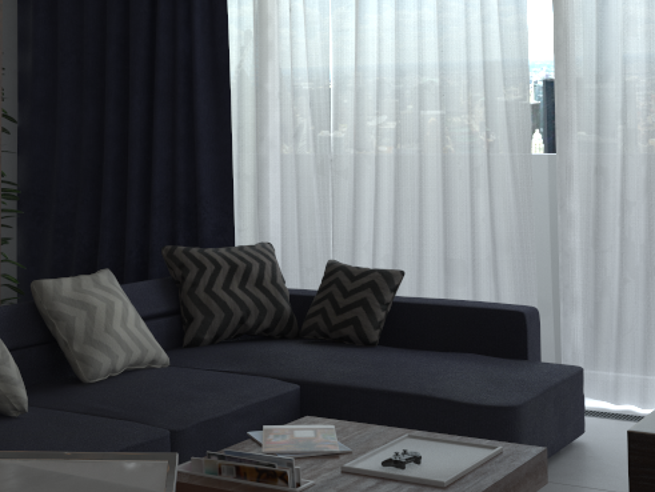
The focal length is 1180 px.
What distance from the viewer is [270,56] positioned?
643 centimetres

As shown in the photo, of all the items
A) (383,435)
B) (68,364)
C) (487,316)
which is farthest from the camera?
(487,316)

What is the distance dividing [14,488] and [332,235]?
184 inches

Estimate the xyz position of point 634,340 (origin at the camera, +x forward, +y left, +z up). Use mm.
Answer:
(5547, -1391, -417)

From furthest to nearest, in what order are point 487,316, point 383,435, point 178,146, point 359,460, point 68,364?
point 178,146, point 487,316, point 68,364, point 383,435, point 359,460

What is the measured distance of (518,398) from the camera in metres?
4.43

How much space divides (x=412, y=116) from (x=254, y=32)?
3.43ft

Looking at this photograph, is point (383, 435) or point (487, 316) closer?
point (383, 435)

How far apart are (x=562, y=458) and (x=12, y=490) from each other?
341 cm

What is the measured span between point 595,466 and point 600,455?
0.16m

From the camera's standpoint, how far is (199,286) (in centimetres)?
542

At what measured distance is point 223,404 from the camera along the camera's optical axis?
4293 millimetres

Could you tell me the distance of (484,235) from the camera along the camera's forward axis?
5.91 metres

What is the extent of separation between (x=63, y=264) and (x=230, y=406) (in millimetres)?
3172

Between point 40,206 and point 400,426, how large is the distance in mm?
3513

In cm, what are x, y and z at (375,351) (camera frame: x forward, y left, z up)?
(515, -20, -44)

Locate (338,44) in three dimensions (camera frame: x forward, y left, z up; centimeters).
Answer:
(618, -6, 106)

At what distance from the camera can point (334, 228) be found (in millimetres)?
6292

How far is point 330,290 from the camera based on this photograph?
5462 mm

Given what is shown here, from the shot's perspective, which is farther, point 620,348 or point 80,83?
point 80,83

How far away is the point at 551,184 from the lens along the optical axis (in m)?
5.80

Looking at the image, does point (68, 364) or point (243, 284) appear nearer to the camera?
point (68, 364)

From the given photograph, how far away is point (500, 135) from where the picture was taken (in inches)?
229
